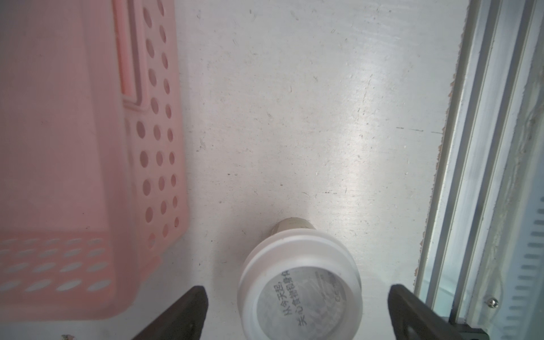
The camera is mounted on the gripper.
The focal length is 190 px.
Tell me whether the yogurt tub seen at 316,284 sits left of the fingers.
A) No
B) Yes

A

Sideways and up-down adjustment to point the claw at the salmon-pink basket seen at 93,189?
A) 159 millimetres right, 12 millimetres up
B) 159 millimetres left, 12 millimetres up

B

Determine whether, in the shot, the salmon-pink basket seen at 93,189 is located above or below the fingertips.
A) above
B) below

A

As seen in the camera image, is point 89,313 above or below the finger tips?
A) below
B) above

A

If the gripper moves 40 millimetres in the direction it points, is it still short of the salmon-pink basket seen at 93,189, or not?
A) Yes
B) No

A

